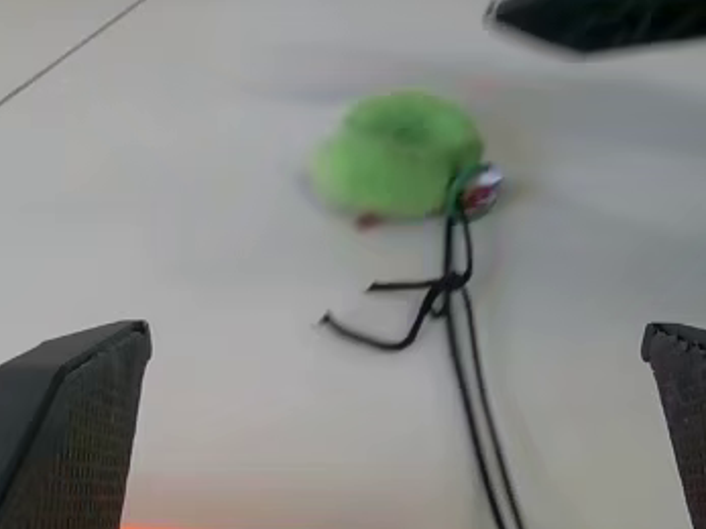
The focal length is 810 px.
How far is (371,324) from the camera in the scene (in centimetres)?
23.8

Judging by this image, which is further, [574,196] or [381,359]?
[574,196]

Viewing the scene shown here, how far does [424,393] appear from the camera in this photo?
0.718 feet

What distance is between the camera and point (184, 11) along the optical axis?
40.4 cm

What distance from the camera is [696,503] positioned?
9.3cm

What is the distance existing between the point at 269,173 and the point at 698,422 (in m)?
0.220

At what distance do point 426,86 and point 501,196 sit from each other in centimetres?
8.5

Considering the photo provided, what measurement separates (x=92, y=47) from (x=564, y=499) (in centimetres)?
28.0

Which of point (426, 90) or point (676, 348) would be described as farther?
point (426, 90)

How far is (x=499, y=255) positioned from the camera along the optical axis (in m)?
0.274

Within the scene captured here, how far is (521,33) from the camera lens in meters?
0.231

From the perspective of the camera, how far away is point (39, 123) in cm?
30.4

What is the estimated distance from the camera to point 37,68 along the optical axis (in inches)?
13.28

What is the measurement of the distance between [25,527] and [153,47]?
0.331 meters

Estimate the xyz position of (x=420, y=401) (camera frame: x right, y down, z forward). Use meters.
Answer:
(0.018, 0.037, 0.217)

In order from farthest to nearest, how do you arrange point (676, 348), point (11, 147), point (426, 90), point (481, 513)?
1. point (426, 90)
2. point (11, 147)
3. point (481, 513)
4. point (676, 348)

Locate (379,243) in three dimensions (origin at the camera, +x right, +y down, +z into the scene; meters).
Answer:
(0.009, -0.007, 0.270)
